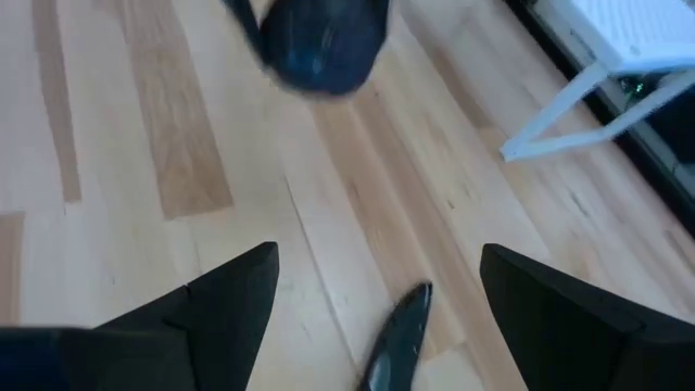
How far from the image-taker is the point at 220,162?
262 millimetres

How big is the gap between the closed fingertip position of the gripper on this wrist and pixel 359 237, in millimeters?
161

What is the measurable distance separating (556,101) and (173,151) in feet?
1.040

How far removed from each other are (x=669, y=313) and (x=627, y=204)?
12.2 cm

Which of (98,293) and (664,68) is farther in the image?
(664,68)

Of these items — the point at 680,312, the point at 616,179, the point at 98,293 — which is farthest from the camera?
the point at 616,179

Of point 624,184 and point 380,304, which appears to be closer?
point 380,304

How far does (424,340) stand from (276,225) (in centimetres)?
13.2

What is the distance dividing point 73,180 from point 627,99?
61.4 cm

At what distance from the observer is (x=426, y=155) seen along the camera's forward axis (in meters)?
0.335

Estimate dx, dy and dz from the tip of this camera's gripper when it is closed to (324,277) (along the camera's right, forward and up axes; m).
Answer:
(-0.028, 0.136, -0.038)

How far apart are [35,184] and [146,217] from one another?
6.6cm

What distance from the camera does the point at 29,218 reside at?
204 mm

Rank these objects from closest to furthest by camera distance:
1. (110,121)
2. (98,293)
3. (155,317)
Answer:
(155,317)
(98,293)
(110,121)

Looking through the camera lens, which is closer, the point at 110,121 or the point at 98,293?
the point at 98,293

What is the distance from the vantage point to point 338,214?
0.896ft

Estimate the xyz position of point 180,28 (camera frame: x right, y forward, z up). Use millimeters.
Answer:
(-149, 312, 149)

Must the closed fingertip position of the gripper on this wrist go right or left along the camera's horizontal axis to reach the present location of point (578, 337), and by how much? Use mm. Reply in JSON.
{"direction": "right", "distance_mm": 34}

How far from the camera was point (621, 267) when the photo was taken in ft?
1.149

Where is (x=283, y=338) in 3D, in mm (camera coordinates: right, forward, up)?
(-40, 218, -88)

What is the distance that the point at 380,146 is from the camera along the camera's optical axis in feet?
1.056

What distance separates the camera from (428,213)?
303mm

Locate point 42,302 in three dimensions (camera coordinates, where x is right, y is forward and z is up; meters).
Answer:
(-0.164, 0.187, -0.057)

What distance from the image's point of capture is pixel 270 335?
21.7cm

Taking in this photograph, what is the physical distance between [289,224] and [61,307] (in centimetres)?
13.7

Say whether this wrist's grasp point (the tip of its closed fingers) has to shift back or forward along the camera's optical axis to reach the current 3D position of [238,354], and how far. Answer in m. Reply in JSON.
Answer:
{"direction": "back", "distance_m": 0.031}

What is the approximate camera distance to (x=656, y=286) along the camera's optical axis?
1.164 feet
